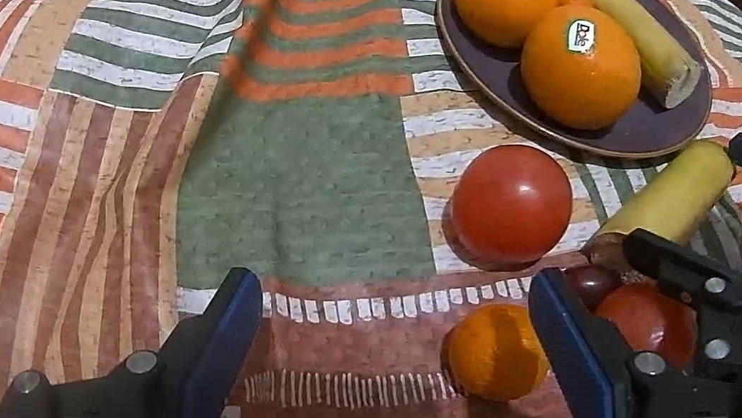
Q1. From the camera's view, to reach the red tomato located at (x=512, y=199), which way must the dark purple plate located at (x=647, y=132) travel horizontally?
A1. left

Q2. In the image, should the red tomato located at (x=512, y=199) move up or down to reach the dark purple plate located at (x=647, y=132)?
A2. up

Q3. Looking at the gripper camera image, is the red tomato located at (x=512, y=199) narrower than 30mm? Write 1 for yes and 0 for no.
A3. 0

